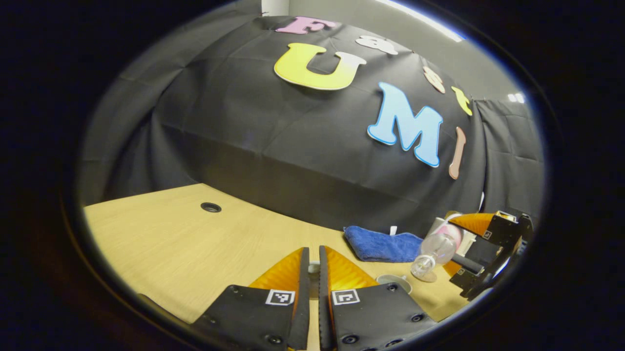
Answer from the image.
The depth of point (212,185) is 49 cm.
Point (219,111) lies at roughly 43 cm from the camera.
Measured from the camera, point (338,267) is 9 cm away.
The estimated distance from point (219,111) to point (424,130) is 82 cm.
From where the picture was taken, point (424,130) is about 52 cm away.
In this image, the depth of point (367,155) is roughly 52 cm.
The camera sees point (363,233) at a depth of 46 cm.
